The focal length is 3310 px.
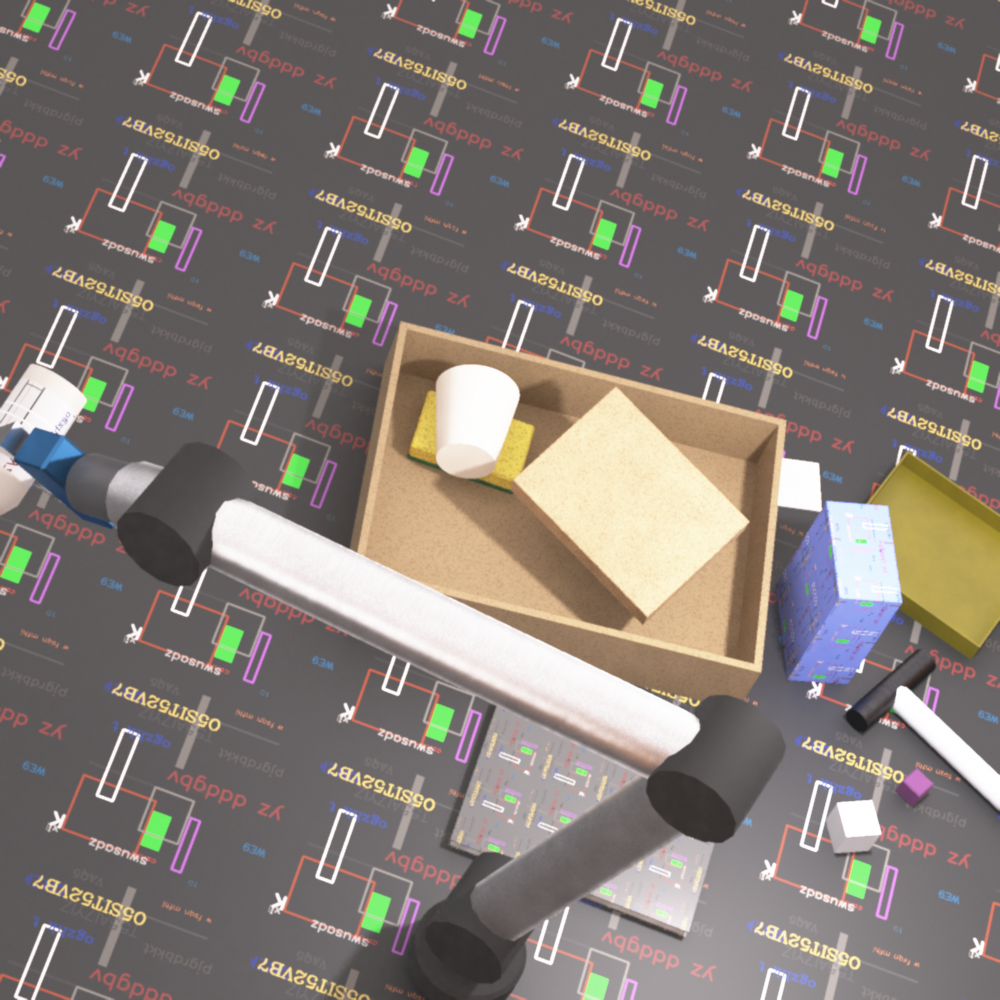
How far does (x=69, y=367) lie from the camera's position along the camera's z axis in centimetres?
322.9

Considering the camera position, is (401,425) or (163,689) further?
(401,425)

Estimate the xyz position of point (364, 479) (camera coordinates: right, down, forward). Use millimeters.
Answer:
(-132, -20, 3225)

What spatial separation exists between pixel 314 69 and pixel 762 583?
767mm

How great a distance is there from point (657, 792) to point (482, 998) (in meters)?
0.455

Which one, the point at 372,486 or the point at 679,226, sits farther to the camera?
the point at 679,226

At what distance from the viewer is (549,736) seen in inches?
122.88

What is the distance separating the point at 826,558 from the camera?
3.152 meters

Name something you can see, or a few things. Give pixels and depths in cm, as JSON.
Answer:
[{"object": "box", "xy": [838, 592], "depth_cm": 311.2}, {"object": "tile", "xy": [800, 485], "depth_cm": 336.6}]

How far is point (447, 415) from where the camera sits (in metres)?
3.229

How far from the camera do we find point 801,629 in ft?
10.521

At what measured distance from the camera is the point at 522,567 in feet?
10.593

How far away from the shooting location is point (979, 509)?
11.118ft

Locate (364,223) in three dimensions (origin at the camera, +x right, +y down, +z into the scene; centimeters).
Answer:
(-14.0, -28.6, 341.4)

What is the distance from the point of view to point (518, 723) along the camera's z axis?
3.121 metres

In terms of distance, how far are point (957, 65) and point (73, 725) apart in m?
1.354

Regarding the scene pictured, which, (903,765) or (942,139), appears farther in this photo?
(942,139)

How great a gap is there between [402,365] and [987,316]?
67.0 cm
